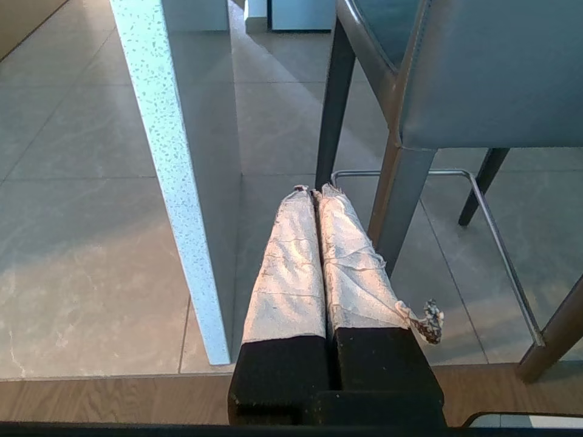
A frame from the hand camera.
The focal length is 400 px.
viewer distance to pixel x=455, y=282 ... 35.9 in
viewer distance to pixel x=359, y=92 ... 60.9 in
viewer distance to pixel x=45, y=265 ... 35.6 in
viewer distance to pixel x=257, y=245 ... 38.6 in
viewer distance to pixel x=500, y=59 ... 12.2 in
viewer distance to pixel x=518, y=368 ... 29.7 in
